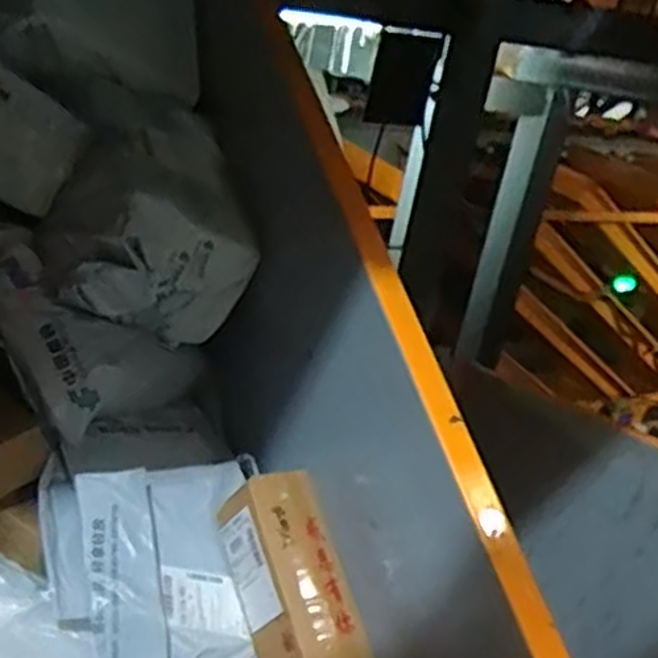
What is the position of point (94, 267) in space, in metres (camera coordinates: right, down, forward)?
(-0.262, -0.069, 0.919)

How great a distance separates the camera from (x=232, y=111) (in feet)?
3.473

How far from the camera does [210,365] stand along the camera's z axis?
1.096 metres

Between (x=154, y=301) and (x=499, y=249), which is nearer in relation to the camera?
(x=154, y=301)

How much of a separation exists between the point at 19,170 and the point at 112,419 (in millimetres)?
322

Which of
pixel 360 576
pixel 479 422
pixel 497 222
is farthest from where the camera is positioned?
pixel 497 222

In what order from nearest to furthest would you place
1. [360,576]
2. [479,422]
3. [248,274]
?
[360,576] < [248,274] < [479,422]

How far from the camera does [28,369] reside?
0.947 metres

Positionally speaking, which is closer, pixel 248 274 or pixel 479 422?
pixel 248 274

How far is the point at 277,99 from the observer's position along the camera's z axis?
991 millimetres

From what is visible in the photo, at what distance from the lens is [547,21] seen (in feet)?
6.399

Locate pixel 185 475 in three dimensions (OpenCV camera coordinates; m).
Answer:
(-0.173, 0.176, 0.975)

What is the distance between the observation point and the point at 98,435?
1.014 meters

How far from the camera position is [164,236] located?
93.8 cm

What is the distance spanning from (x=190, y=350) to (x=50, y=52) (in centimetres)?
38.1

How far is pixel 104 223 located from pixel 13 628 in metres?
0.467

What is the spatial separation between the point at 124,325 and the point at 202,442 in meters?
0.202

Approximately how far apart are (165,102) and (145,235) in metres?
0.231

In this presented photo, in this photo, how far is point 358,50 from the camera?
246.5cm

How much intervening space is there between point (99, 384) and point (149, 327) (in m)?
0.114

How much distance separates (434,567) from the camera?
2.858ft

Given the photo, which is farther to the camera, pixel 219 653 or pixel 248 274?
pixel 248 274

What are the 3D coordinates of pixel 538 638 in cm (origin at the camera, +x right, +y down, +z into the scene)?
(17.3, 25.6, 68.0)
